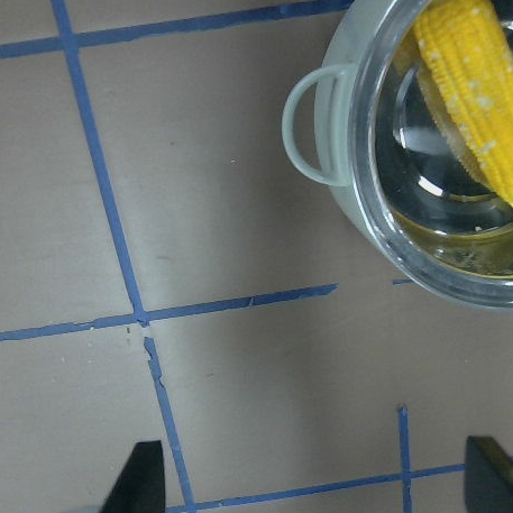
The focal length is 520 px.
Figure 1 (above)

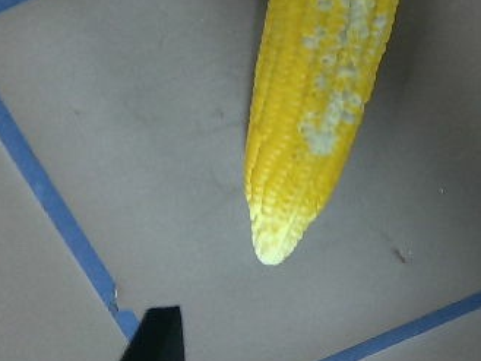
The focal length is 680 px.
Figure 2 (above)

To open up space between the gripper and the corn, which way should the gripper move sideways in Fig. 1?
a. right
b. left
b. left
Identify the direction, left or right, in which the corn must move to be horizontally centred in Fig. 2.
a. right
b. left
b. left
